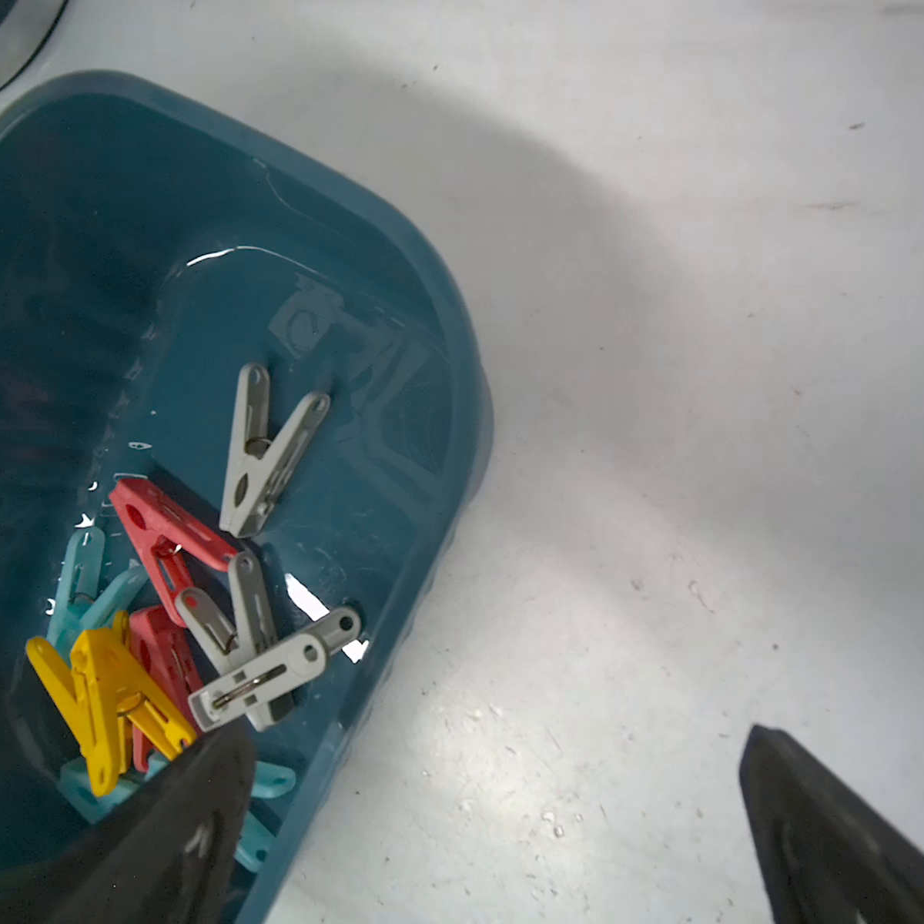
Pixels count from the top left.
Question: Advance the TCP 20 centimeters along its approach direction: would it remain short of the light-blue clothespin at (82, 610)?
Answer: nope

Question: Along the line the hand is pointing, how far ahead of the fingertips does the light blue clothespin at (272, 778) lie?
Answer: 5.8 centimeters

Question: How far should you strafe to line up with the yellow clothespin at (102, 691)?
Answer: left by 14.4 centimeters

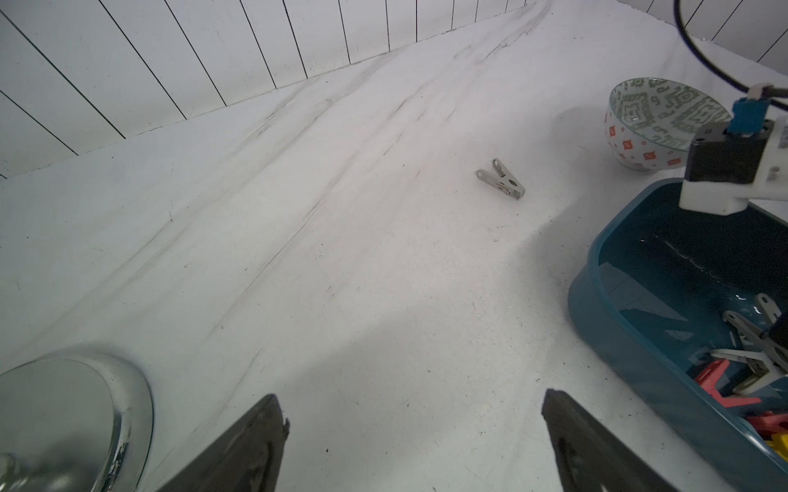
Question: Advance the TCP 5 centimeters along its approach direction: would it remain short of the red clothespin at (712, 373)?
Answer: yep

Question: How far should you strafe to line up with the red clothespin at (712, 373)?
Answer: right by 23.1 centimeters

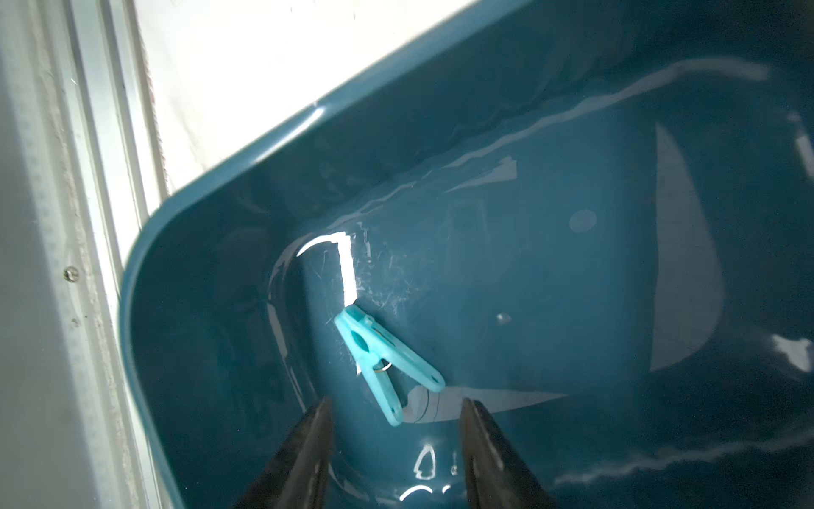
Question: Advance the TCP 5 centimeters along its approach direction: would it remain short of the light blue clothespin?
Answer: nope

Question: How far should you strafe to line up with the light blue clothespin?
Answer: left by 1.3 centimeters

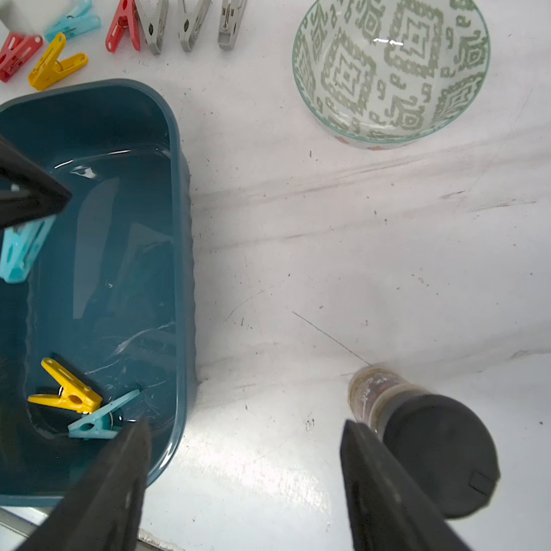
Question: Advance the TCP 10 centimeters along its approach direction: would it remain short of the red clothespin at (125, 18)?
Answer: yep

Question: How far should you strafe to line up with the light blue clothespin at (81, 20)?
Answer: left by 16.3 centimeters

